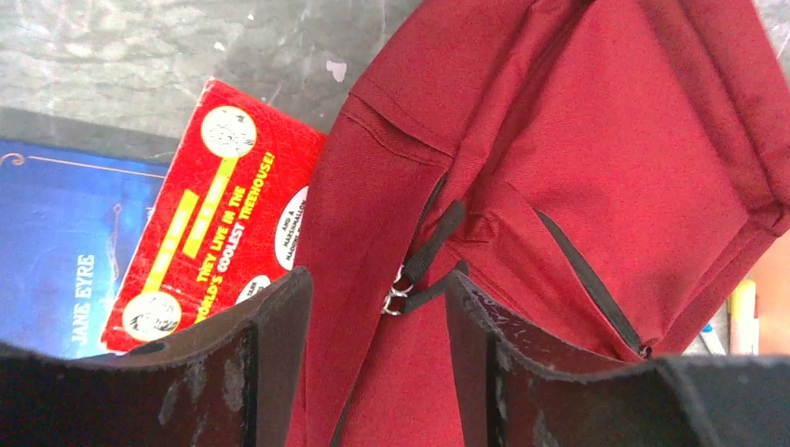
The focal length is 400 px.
1. answer left or right: which way must the red book @ 221,235 move to be horizontally centred in the image?
Right
2. Consider the blue book @ 77,197. Is the red book @ 221,235 to its right or its left in the image?
Right
